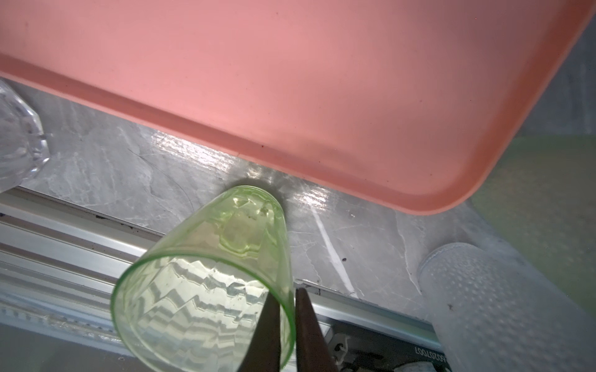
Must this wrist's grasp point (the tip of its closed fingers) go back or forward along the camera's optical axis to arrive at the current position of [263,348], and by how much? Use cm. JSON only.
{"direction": "back", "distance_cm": 3.2}

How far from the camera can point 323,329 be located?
195 millimetres

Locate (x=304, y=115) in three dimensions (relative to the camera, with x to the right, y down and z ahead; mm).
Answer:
(8, -38, 127)

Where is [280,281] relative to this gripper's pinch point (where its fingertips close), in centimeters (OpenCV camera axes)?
(-0.5, -1.1, -0.7)

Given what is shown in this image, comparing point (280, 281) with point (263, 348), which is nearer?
point (263, 348)

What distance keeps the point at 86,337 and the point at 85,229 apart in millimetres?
123

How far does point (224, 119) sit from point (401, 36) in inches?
4.26

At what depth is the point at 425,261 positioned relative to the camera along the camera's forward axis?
0.531 feet

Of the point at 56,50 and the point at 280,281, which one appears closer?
the point at 280,281

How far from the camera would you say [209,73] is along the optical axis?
121 millimetres

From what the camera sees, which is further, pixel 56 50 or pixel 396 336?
pixel 396 336

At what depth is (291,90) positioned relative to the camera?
0.122 m

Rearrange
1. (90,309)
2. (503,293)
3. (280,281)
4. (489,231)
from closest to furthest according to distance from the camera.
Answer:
1. (280,281)
2. (503,293)
3. (489,231)
4. (90,309)

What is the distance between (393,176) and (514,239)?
67 mm

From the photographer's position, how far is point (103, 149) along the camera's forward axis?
0.465ft

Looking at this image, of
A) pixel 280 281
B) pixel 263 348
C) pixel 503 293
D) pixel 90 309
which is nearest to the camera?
pixel 263 348

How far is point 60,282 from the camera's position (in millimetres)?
185

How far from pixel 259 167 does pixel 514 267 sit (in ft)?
0.696

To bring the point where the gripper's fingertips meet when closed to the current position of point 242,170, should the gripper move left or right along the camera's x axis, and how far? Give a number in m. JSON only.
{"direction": "left", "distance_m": 0.034}

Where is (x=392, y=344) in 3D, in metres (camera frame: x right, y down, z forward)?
(0.096, 0.145, 0.199)

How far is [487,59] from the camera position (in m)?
0.114

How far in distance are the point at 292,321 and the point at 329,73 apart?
0.380ft

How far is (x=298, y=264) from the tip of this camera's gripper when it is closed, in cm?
7.5

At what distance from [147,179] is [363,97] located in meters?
0.153

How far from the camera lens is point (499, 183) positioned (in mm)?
119

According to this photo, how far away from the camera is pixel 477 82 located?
0.118 meters

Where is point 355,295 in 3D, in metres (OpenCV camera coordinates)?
(0.055, 0.091, 0.179)
